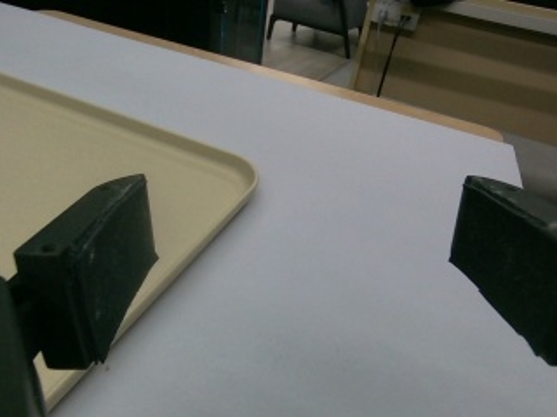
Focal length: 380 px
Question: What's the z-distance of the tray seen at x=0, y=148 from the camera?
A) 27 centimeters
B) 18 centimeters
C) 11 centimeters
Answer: A)

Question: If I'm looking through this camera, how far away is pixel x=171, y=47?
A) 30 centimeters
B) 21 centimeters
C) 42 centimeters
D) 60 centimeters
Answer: D)

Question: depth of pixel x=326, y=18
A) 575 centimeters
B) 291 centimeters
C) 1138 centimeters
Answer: B)

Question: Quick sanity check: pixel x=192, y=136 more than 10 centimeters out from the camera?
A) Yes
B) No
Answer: A)

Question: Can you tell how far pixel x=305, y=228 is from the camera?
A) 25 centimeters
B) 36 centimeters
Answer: A)

